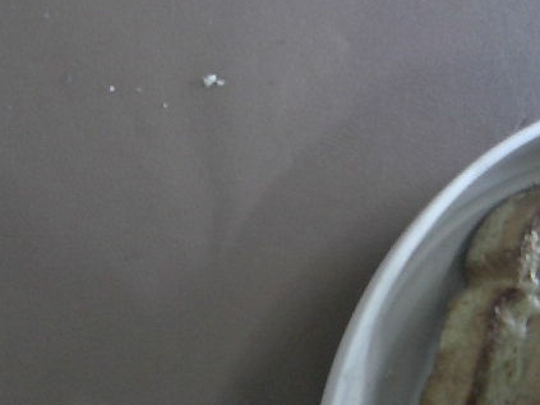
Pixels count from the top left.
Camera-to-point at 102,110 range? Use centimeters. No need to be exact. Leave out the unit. 15
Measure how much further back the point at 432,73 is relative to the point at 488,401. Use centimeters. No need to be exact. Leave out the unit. 4
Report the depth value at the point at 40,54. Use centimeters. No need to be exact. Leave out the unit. 15
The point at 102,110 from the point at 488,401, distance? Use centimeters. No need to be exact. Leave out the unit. 12
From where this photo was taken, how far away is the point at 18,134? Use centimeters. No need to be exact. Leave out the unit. 15
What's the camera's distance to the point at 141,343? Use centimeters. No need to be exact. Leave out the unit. 16
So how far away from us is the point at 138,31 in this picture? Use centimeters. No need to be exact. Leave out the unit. 15
